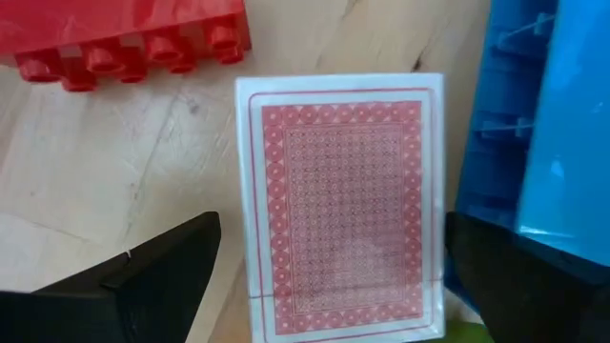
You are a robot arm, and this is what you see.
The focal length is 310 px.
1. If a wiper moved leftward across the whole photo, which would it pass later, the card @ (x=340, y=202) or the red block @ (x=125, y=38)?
the red block
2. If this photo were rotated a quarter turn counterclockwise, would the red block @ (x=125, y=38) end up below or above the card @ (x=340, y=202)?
below
